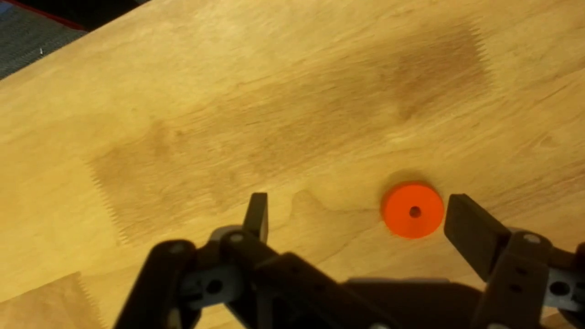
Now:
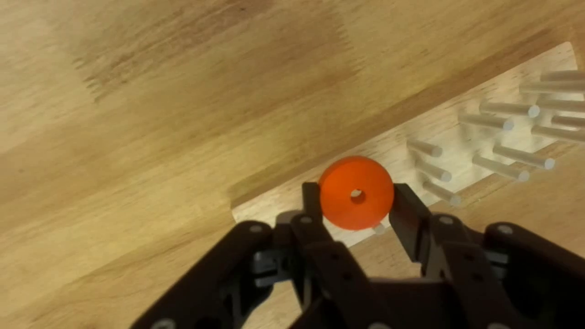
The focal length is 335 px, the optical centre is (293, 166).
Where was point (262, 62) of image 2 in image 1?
out of view
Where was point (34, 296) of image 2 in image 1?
out of view
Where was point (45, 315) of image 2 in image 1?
out of view
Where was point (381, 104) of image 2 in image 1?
out of view
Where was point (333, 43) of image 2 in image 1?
out of view
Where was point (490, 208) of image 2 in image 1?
out of view
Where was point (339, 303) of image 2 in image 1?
on the gripper
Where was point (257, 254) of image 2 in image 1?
on the gripper
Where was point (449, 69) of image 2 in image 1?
out of view
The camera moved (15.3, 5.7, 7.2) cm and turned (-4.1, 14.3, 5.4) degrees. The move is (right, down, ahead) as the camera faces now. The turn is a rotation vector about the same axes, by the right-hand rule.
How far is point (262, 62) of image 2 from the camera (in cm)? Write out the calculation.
Same point in image 1: out of view, so can't triangulate
Depth by eye ≈ 17.9 cm
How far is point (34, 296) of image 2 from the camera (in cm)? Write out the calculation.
Same point in image 1: out of view, so can't triangulate
Depth by eye ≈ 19.1 cm
